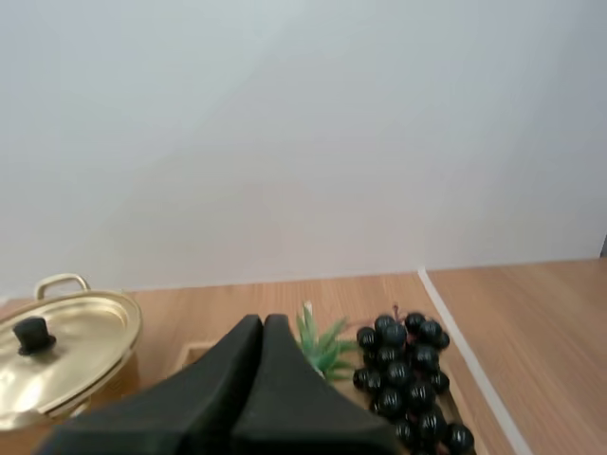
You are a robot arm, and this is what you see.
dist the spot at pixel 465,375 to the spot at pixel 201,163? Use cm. approximately 37.7 centimetres
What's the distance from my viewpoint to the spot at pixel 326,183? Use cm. approximately 47.1 centimetres
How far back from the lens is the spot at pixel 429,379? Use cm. approximately 30.0 centimetres
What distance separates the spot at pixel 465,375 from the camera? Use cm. approximately 35.3 centimetres
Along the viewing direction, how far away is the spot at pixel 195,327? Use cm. approximately 45.3 centimetres
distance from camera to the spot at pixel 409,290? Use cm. approximately 48.8 centimetres
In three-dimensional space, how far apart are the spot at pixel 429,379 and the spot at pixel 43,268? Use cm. approximately 53.2 centimetres
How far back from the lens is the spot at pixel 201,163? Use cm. approximately 45.7 centimetres
